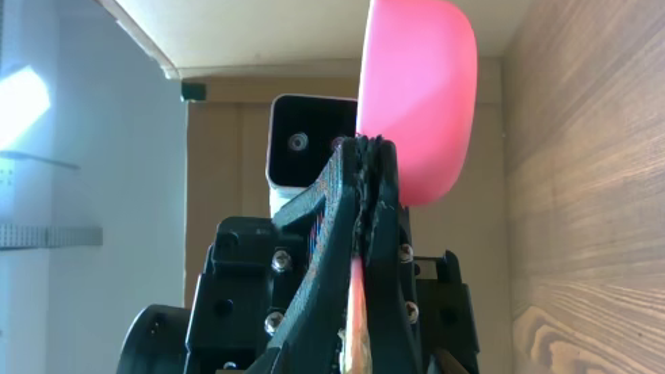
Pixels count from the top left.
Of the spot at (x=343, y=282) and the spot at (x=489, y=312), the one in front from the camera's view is the spot at (x=343, y=282).
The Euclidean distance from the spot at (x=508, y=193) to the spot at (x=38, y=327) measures 259.2 cm.
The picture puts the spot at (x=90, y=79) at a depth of 263.5 cm.
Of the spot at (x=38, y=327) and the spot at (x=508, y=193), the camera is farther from the spot at (x=38, y=327).
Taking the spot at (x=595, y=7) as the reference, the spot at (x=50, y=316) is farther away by 192.0 cm.
